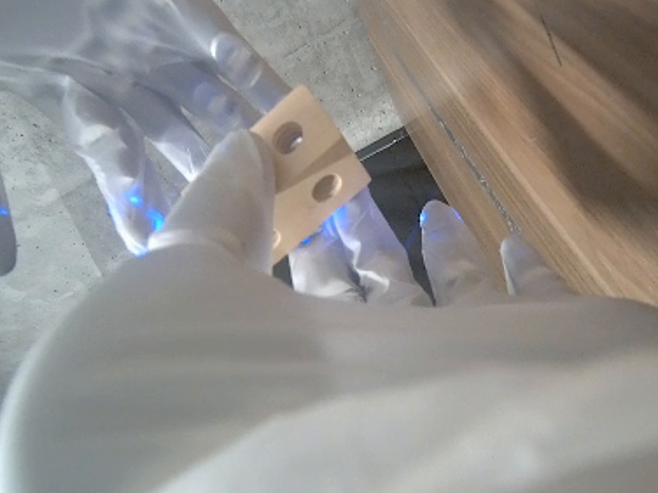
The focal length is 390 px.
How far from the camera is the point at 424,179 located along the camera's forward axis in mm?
759

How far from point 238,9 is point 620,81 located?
0.680 metres

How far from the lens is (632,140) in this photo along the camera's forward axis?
131 millimetres

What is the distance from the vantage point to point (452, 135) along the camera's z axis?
0.417m

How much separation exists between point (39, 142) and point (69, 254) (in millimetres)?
264

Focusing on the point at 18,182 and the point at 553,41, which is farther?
the point at 18,182

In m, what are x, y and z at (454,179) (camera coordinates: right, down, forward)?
(0.175, -0.085, 0.524)

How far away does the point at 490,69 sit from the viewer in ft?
0.782

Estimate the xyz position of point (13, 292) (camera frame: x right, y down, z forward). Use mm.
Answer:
(-692, 100, 993)

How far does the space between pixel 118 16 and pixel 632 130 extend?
0.219 m

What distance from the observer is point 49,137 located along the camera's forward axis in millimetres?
766

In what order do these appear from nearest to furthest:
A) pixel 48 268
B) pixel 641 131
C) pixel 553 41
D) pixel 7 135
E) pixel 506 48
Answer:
pixel 641 131 → pixel 553 41 → pixel 506 48 → pixel 7 135 → pixel 48 268

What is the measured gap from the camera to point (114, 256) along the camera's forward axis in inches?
38.52

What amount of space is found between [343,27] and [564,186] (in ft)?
2.059

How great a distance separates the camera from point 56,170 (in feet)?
2.662

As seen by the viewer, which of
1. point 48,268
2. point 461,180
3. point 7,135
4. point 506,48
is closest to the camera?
point 506,48

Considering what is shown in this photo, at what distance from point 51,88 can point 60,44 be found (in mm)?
18

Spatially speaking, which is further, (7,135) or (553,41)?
(7,135)

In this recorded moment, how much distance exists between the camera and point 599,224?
0.589ft

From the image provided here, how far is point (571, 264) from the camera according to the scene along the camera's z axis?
9.32 inches

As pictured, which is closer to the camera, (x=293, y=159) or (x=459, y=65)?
(x=293, y=159)

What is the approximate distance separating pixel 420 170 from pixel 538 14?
24.51 inches

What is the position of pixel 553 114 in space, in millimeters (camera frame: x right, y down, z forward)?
(112, -61, 182)
